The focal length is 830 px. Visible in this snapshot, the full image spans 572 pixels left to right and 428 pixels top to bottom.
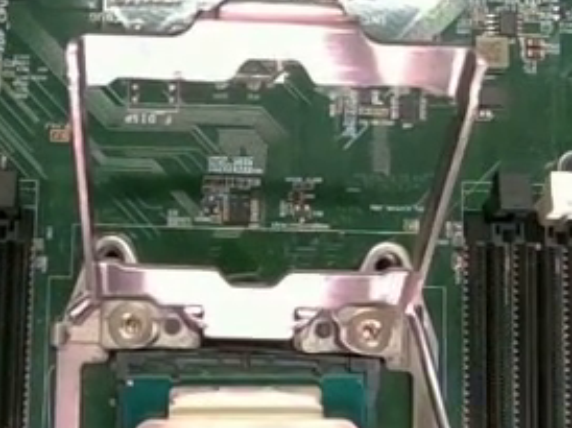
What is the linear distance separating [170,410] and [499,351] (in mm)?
66

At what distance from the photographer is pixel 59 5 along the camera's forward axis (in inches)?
6.61

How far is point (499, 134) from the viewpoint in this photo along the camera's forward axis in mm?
177

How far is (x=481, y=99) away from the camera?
176 millimetres

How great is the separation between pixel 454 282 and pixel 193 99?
0.212ft

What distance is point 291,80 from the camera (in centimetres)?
17.3

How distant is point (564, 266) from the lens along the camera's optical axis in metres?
0.172

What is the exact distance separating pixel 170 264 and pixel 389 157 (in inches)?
1.98

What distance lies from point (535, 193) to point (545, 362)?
0.034 meters

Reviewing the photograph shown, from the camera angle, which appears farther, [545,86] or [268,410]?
[545,86]

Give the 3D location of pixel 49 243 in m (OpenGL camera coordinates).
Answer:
(-0.048, -0.006, -0.166)

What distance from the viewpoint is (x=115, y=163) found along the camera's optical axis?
16.8 cm

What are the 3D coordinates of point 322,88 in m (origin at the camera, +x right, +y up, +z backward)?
(0.007, 0.026, -0.175)

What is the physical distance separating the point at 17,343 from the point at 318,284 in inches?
2.39

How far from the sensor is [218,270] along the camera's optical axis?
0.556 feet

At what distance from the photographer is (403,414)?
0.560 ft

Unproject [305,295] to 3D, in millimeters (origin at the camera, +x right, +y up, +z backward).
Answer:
(3, -16, -165)

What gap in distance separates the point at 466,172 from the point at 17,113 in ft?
0.308

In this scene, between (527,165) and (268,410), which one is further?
(527,165)

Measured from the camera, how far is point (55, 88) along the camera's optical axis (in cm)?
16.7
